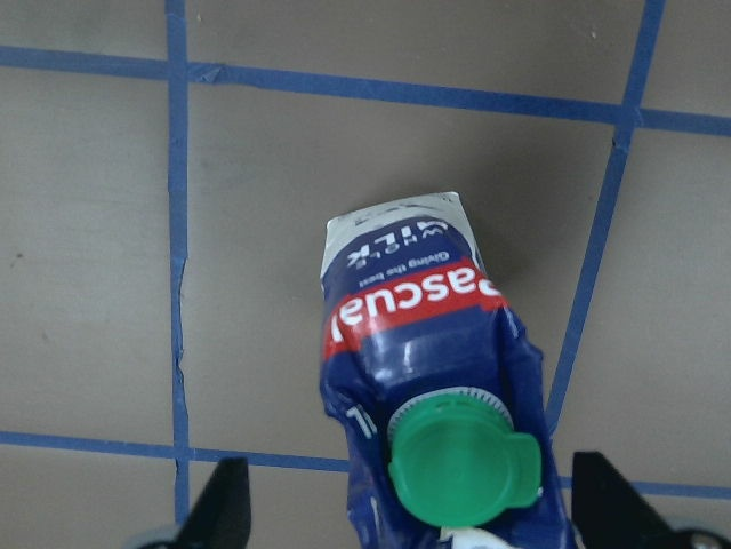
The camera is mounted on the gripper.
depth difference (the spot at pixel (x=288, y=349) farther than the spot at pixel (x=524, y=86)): 0.05 meters
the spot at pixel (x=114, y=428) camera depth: 0.35 meters
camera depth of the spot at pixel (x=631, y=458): 0.35 meters
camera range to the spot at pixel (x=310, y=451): 0.35 meters
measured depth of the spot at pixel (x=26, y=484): 0.36 meters
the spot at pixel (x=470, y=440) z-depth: 0.12 meters
